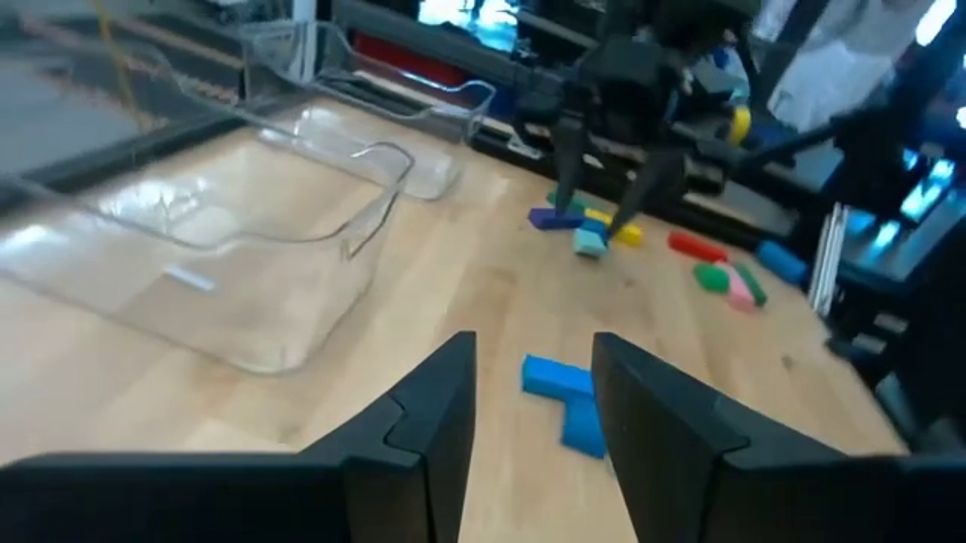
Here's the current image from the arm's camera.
[request] Scanning the photo from top to bottom, which of the teal block near (589,242) or the blue block near (581,436) would you reach last?
(a) the blue block
(b) the teal block
[reply] a
[request] If I tell someone to run a cable straight from the camera to one object, which needs less cable, the blue block near (581,436) or the teal block near (589,242)?
(a) the blue block
(b) the teal block
[reply] a
